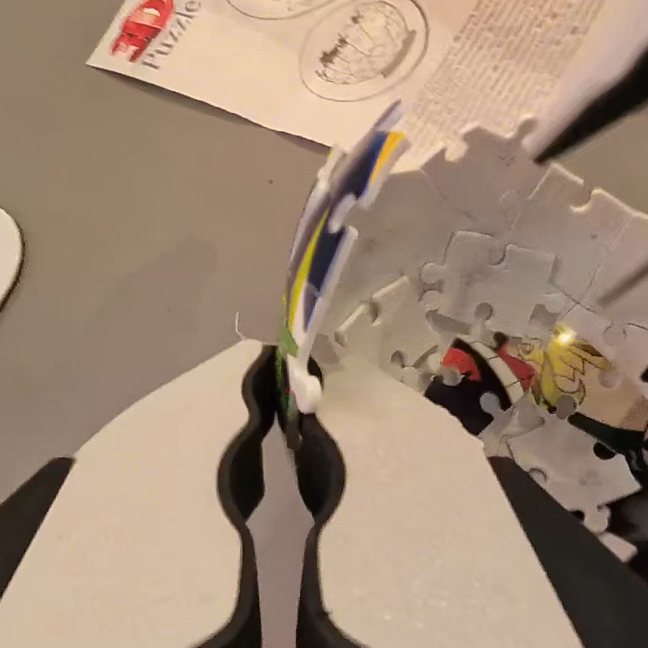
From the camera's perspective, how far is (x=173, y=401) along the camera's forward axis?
10.3cm

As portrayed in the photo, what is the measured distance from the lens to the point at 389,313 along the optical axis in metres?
0.174

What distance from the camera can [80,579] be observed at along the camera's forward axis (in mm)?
71

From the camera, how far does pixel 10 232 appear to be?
0.949 feet
